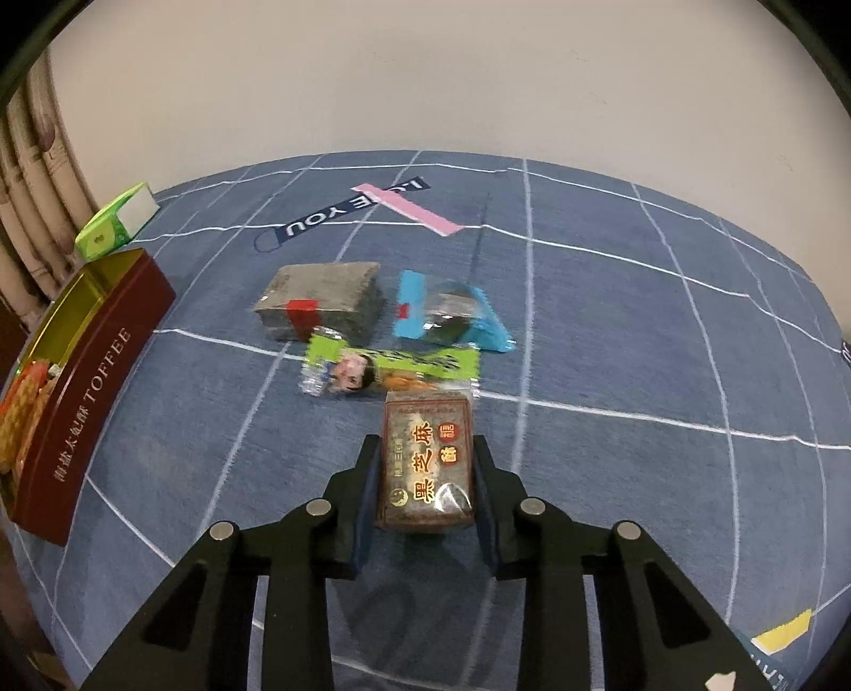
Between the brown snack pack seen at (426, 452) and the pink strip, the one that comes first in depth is the brown snack pack.
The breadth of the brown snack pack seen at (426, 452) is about 0.029 metres.
